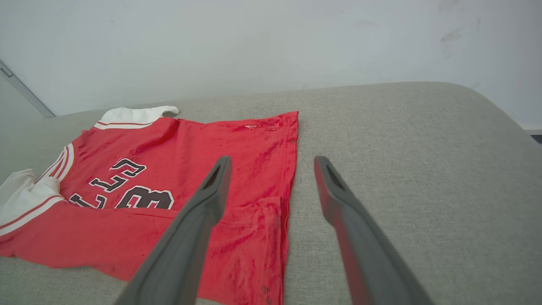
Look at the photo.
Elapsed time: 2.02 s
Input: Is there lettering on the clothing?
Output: Yes, there is dark lettering outlined in white on it.
Input: Tell me if the garment located at column 177, row 169 is beyond 100 millimetres from the camera.
Output: Yes
Input: How much farther than the spot at pixel column 393, row 110 is the spot at pixel column 187, row 84 from the camera? Roughly is fine.
Output: About 332 millimetres
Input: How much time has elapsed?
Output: The elapsed time is 2.02 s.
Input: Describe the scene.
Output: A piece of clothing lies partly folded on a grey, rounded-corner surface in front of a pale wall. It is red with white parts and dark lettering outlined in white. Two dark gripper fingers reach in from the bottom of the view.
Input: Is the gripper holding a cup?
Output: No, it isn't.
